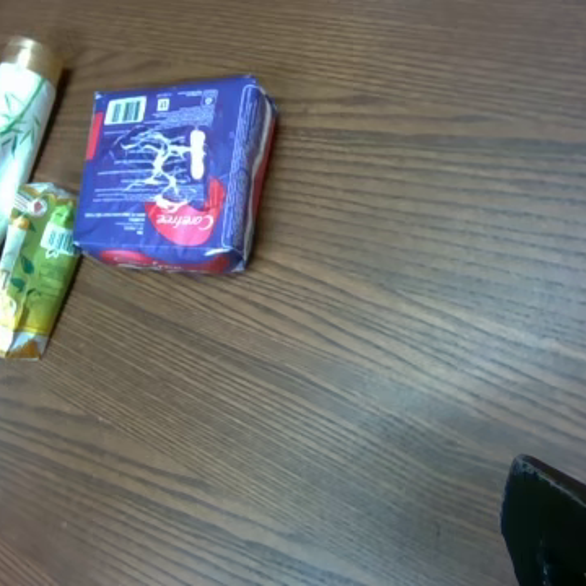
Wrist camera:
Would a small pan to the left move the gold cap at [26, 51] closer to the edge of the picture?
no

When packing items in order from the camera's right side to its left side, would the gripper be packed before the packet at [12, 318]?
yes

